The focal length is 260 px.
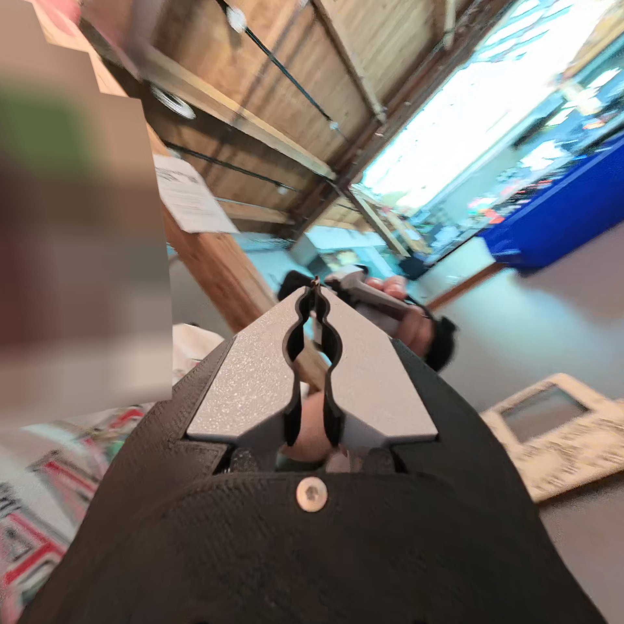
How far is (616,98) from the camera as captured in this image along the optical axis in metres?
3.616

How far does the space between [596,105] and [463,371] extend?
20.326 feet

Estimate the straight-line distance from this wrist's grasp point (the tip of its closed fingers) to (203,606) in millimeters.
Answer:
129

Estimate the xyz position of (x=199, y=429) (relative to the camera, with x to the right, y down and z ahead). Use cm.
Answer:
(-2.8, 2.9, 6.5)

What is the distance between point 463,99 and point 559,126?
1.579m

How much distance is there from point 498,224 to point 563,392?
568 mm

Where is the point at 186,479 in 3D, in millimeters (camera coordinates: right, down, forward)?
(-26, 35, 55)

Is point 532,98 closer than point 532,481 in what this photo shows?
No

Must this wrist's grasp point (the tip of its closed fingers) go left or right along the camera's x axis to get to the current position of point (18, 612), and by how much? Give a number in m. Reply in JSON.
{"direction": "left", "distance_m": 0.197}

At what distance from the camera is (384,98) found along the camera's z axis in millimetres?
4456

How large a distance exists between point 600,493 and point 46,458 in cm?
39.7

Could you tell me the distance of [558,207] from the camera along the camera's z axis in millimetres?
430

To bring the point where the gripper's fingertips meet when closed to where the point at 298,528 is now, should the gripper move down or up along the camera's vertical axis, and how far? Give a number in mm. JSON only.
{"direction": "down", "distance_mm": 52}

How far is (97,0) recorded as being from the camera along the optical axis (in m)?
1.224

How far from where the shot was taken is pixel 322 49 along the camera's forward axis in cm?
299.9

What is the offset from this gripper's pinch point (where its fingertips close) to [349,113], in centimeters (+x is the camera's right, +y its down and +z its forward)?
(60.9, -317.8, 406.0)

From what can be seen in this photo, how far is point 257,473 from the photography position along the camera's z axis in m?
0.053

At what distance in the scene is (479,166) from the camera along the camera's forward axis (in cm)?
491.9

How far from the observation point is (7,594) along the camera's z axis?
178mm

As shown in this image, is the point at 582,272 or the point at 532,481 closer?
the point at 532,481

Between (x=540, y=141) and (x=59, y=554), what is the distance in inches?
260.75

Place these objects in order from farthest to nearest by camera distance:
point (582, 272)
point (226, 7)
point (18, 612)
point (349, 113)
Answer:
1. point (349, 113)
2. point (226, 7)
3. point (582, 272)
4. point (18, 612)

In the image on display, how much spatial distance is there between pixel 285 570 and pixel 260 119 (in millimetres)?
4052

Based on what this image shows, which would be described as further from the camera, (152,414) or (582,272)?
(582,272)

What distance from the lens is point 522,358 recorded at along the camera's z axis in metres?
0.272

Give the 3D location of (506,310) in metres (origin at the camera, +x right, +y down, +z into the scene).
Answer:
(0.304, -0.002, 0.410)

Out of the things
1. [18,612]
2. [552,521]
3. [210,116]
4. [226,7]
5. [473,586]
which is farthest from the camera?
[210,116]
